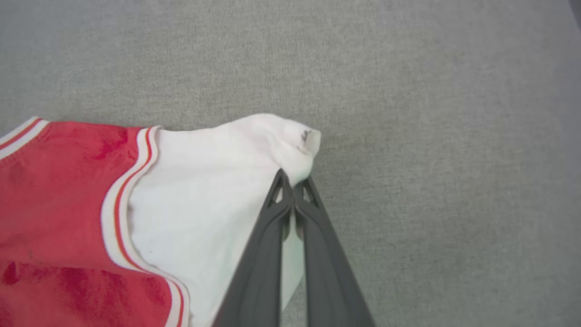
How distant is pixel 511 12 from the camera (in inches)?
6.41

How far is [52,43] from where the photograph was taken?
0.184 meters

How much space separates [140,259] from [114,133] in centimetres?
9.0

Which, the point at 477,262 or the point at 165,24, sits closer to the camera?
the point at 477,262

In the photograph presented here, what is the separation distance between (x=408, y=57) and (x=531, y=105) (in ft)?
0.312

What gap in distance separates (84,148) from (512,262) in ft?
0.998

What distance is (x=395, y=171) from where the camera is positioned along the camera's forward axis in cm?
14.6

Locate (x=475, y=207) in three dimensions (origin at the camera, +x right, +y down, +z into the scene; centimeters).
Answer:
(12.2, 3.1, 14.1)

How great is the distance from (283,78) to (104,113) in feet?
0.451

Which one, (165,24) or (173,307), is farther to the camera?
(165,24)

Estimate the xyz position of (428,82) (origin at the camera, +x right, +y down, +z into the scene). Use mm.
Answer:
(98, -55, 154)

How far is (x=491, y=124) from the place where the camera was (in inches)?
5.85

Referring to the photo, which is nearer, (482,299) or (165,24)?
(482,299)

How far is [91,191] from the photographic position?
0.490 ft

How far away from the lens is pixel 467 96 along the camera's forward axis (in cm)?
15.2

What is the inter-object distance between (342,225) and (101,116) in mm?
193

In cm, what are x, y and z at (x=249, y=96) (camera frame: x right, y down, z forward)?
(-2.8, -4.6, 15.8)

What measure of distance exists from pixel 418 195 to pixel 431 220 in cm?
1.8

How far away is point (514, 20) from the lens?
6.35 inches

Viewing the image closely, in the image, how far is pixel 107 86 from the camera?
6.59 inches

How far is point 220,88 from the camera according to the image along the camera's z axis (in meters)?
0.160
